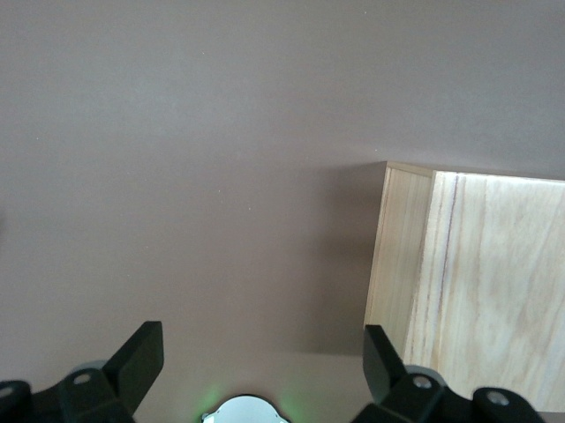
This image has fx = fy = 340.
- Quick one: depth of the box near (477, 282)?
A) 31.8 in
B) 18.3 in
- B
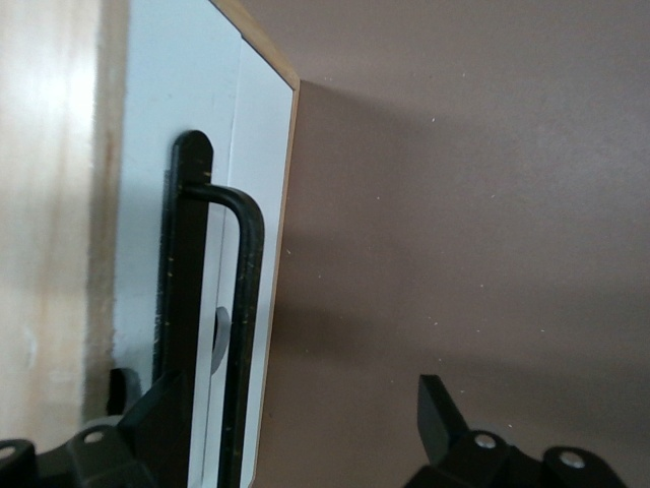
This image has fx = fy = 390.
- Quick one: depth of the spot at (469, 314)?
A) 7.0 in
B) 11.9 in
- B
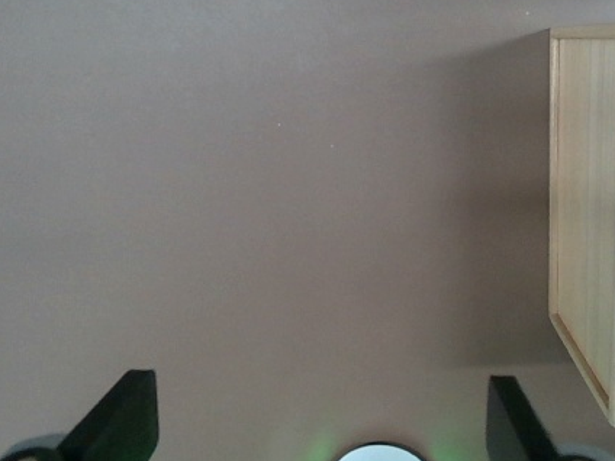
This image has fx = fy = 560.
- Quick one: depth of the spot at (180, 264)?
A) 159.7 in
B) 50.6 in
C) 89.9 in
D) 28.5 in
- D
